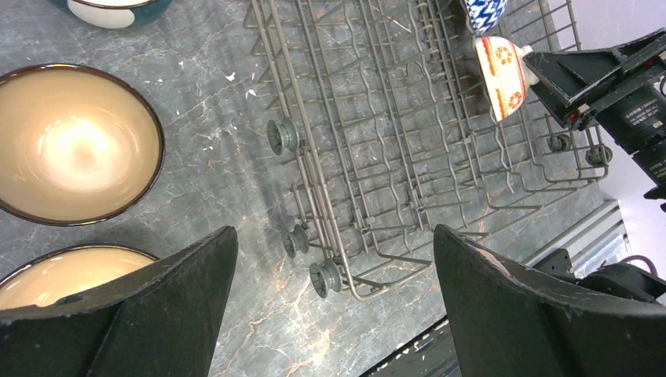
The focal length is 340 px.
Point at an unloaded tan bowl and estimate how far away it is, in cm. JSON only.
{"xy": [82, 135], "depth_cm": 27.0}
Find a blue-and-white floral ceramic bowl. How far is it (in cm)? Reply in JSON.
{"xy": [118, 19], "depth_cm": 25.9}
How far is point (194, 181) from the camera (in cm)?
31.8
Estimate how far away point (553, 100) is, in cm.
42.5
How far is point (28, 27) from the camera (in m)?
0.27
